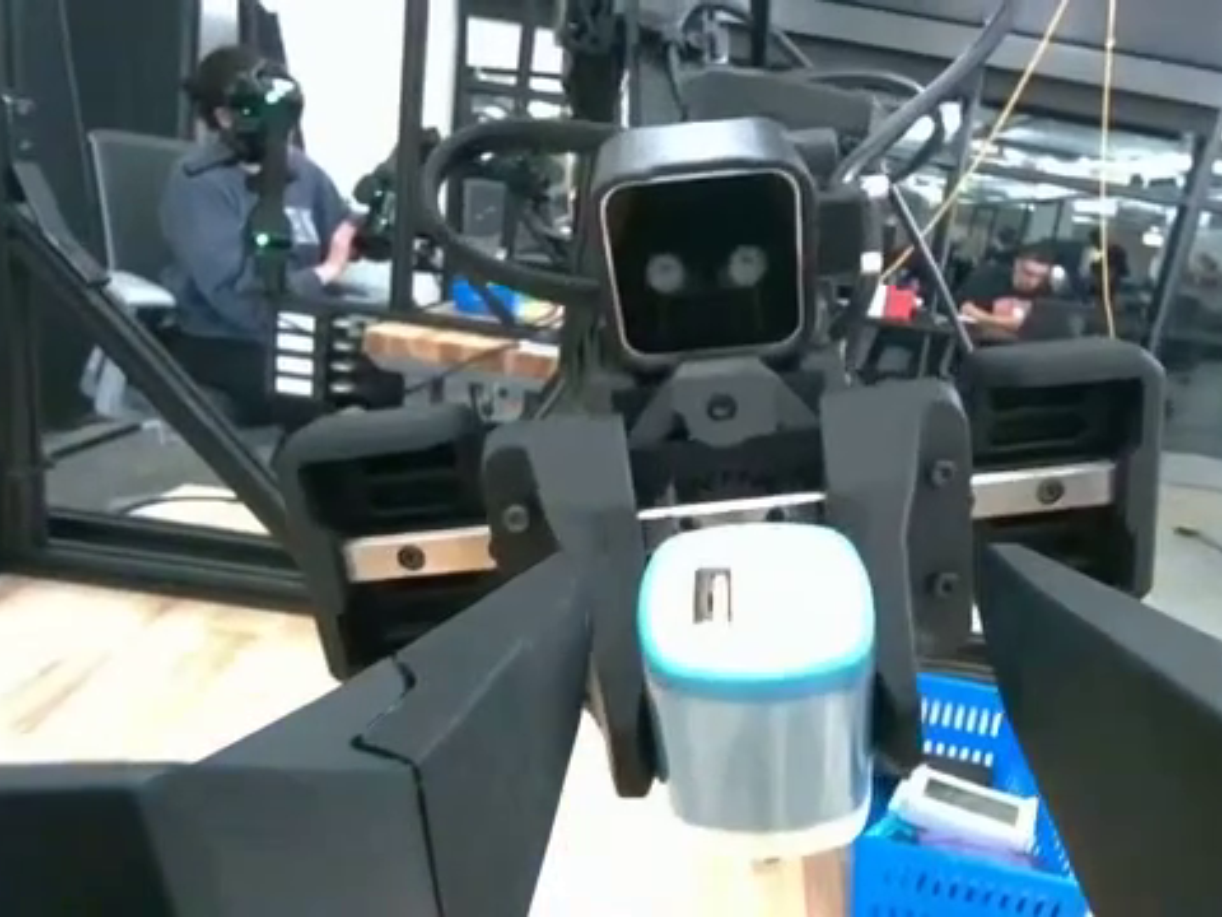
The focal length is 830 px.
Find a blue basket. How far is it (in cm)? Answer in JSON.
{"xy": [917, 880], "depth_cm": 35.7}
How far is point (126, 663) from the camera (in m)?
0.468
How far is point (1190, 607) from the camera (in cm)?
299.7
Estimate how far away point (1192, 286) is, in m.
4.639
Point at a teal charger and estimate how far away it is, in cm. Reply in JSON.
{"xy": [752, 597], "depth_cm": 10.9}
